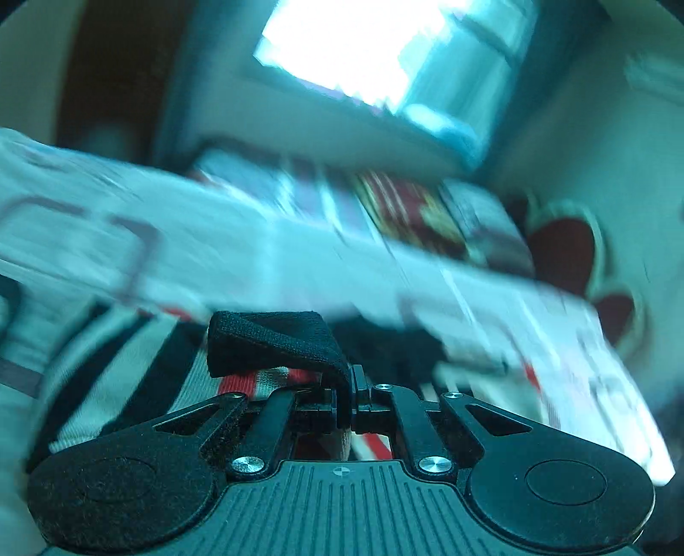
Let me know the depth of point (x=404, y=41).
Relative to the camera, point (x=404, y=41) sits at a depth of 60.7 inches.
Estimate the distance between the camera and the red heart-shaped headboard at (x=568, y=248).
The z-distance from the camera to the red heart-shaped headboard at (x=568, y=248) is 60.6 inches.
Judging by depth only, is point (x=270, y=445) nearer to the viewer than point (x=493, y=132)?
yes
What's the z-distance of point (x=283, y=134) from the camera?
In camera coordinates, point (x=283, y=134) has a depth of 66.0 inches.
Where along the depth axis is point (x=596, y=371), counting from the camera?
Relative to the camera, point (x=596, y=371) sits at a depth of 22.1 inches.
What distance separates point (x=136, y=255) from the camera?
Seen from the camera, point (x=136, y=255) lies at a depth of 11.3 inches.
